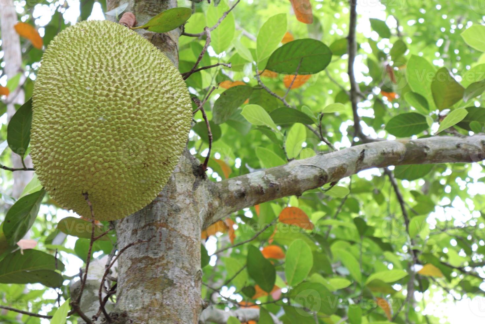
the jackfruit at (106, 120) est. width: 1 foot
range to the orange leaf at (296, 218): 5 feet
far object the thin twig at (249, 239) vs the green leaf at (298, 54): the thin twig
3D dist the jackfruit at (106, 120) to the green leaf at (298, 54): 2 feet
